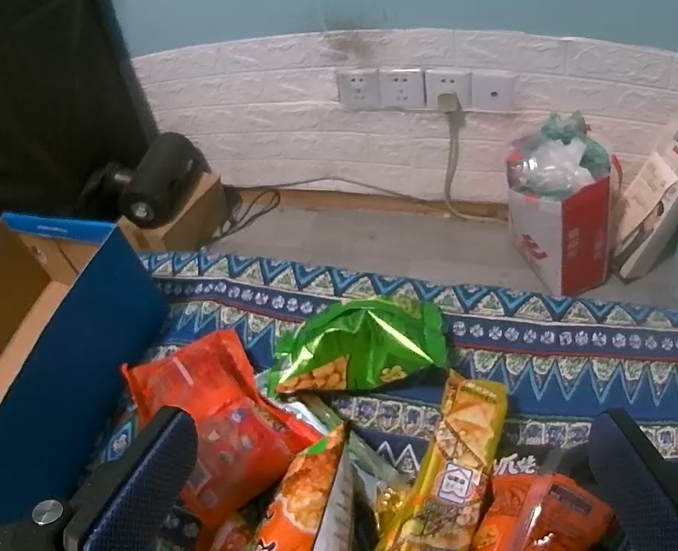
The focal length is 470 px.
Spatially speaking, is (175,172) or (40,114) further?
(175,172)

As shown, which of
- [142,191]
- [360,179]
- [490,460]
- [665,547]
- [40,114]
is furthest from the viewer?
[360,179]

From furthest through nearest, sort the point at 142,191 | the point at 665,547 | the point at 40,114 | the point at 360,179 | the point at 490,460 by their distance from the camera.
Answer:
the point at 360,179
the point at 142,191
the point at 40,114
the point at 490,460
the point at 665,547

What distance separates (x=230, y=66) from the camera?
2.987 feet

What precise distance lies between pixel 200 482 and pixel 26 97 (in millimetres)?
836

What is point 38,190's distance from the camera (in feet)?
2.66

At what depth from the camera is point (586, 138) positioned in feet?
2.28

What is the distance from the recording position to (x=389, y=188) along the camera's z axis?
3.381 feet

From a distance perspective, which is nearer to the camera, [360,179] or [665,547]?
[665,547]

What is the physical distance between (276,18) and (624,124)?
2.248 ft

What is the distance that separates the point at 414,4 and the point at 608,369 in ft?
2.21

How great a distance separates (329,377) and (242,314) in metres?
0.12

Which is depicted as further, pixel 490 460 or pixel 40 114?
pixel 40 114

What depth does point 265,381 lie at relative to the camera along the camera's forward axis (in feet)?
1.15

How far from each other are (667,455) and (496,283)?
610mm

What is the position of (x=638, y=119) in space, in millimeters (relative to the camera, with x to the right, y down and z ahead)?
(538, -291, 698)

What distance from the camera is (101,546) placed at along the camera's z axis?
6.5 cm

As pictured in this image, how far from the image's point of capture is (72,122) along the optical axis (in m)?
0.85

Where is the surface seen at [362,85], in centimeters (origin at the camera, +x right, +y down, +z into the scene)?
(3.9, -36.6, 85.9)

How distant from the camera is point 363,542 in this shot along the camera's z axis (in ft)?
0.87

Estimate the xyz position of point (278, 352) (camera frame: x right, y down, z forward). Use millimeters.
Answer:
(-49, 61, 370)

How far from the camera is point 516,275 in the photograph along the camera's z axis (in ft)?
2.84

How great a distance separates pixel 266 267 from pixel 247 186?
77.1 centimetres
